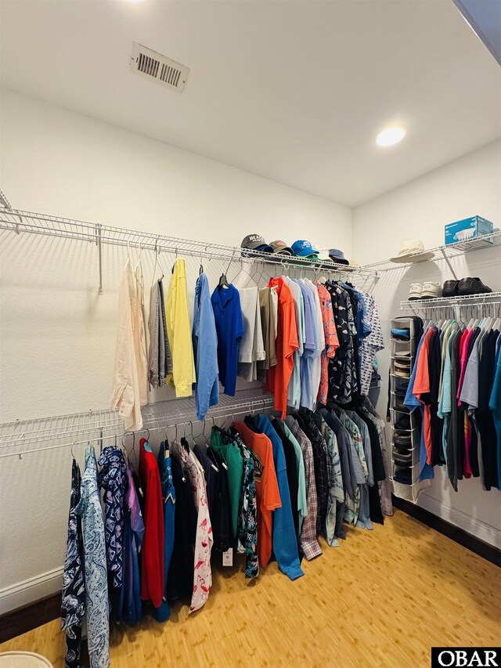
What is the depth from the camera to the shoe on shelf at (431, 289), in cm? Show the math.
Edges: (421, 290), (441, 290)
Real size across the line of sight ≈ 13.8 cm
Size in pixels = 441 − 421 = 20 px
Focal length ≈ 290 px
Depth = focal length × real size ÷ size in pixels = 290 × 13.8 ÷ 20 = 200.1 cm
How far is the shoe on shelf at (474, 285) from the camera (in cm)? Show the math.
Edges: (457, 293), (491, 290)
Real size across the line of sight ≈ 21.0 cm
Size in pixels = √((491 − 457)² + (293 − 290)²) = 34 px
Depth = focal length × real size ÷ size in pixels = 290 × 21.0 ÷ 34 = 179.1 cm
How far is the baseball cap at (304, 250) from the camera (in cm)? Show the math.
Edges: (291, 249), (318, 251)
Real size across the line of sight ≈ 19.9 cm
Size in pixels = √((318 − 291)² + (251 − 249)²) = 27 px
Depth = focal length × real size ÷ size in pixels = 290 × 19.9 ÷ 27 = 213.7 cm
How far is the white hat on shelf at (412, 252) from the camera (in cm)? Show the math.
Edges: (389, 259), (434, 255)
Real size across the line of sight ≈ 32.2 cm
Size in pixels = √((434 − 389)² + (259 − 255)²) = 45 px
Depth = focal length × real size ÷ size in pixels = 290 × 32.2 ÷ 45 = 207.5 cm
